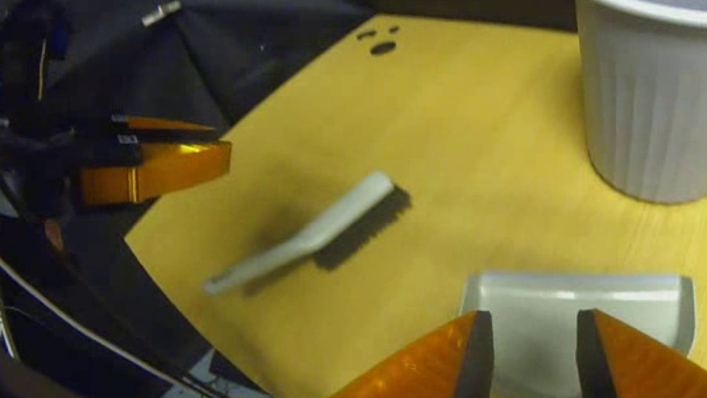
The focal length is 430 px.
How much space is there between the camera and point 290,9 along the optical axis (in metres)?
0.85

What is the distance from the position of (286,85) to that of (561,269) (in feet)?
2.36

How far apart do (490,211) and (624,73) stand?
0.26 meters

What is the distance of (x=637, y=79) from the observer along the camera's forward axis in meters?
0.26

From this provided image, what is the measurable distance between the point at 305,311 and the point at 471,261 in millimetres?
217

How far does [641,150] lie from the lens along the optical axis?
31.8cm

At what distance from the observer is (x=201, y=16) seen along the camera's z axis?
0.84 m

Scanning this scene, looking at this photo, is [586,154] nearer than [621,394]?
No

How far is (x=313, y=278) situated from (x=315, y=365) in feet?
0.42

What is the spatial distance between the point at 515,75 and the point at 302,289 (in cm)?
49.2

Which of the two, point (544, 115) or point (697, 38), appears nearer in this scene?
point (697, 38)

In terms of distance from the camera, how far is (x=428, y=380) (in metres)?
0.11

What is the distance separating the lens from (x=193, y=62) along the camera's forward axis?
923 mm

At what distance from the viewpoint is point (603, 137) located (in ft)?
1.18

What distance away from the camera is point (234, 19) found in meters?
0.86

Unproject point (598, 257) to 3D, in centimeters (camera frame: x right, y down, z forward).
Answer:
(24.8, 7.8, 38.4)

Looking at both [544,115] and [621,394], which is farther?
[544,115]

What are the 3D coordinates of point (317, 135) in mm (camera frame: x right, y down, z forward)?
(-66, -121, 731)

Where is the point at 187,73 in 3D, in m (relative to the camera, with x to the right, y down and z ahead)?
(-0.404, -0.288, 0.882)

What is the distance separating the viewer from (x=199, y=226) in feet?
2.34

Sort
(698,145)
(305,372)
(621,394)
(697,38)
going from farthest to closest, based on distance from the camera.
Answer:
(305,372), (698,145), (697,38), (621,394)

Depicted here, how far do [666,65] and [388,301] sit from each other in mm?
391

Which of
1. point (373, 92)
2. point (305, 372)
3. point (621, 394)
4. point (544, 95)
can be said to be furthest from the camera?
point (373, 92)
